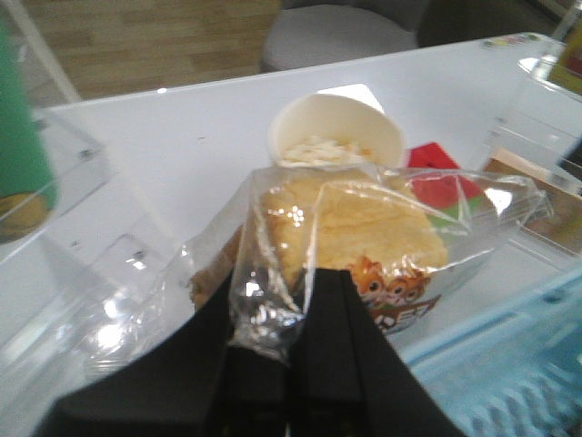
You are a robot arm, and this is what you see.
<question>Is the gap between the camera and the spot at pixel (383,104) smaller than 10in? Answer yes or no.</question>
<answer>No.</answer>
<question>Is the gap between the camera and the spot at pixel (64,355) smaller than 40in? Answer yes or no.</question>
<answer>Yes.</answer>
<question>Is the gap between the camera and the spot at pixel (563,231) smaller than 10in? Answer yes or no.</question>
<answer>No.</answer>
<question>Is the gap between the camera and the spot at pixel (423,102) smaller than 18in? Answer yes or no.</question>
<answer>No.</answer>
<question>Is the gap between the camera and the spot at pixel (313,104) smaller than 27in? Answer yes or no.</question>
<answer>Yes.</answer>
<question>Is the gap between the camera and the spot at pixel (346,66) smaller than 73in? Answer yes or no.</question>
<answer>Yes.</answer>
